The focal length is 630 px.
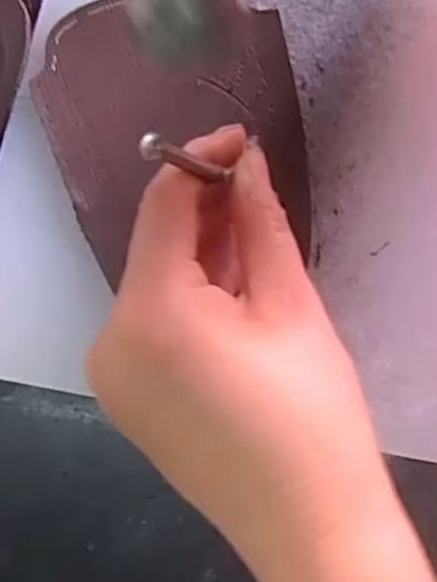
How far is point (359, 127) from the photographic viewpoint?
25.9 centimetres

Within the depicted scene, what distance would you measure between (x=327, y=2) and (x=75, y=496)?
9.22 inches

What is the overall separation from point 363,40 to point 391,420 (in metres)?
0.16

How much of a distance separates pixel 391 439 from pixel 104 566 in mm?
121

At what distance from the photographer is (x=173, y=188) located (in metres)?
0.19

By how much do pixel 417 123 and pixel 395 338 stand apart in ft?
0.30

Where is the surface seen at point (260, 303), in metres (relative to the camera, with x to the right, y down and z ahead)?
(0.012, 0.003, 0.188)

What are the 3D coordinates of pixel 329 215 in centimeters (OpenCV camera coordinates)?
(4.4, -3.2, 25.2)

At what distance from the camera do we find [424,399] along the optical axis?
0.790 feet

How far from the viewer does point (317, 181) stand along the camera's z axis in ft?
0.83

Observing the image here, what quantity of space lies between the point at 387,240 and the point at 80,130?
5.15 inches

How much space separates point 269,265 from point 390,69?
0.13m

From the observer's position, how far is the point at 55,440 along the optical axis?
0.27 meters

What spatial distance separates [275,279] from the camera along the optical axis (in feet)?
0.63

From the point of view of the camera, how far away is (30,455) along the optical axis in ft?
0.87

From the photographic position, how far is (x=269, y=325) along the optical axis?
0.18 metres

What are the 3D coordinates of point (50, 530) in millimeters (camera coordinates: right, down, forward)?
(-67, 93, 260)

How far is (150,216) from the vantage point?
0.19m
